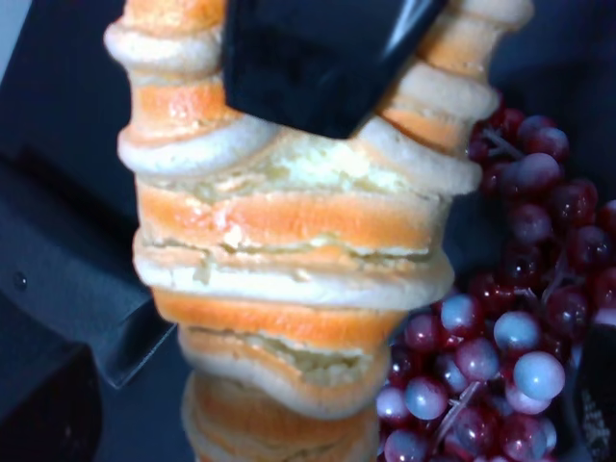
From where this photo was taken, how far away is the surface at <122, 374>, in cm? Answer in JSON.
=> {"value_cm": 34.2}
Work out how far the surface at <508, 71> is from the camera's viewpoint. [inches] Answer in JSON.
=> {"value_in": 12.2}
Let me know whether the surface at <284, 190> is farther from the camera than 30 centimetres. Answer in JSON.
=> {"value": false}
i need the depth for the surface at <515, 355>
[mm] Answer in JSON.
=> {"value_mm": 239}
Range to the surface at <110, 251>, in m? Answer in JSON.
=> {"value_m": 0.336}
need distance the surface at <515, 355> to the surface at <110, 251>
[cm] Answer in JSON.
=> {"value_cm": 22.3}
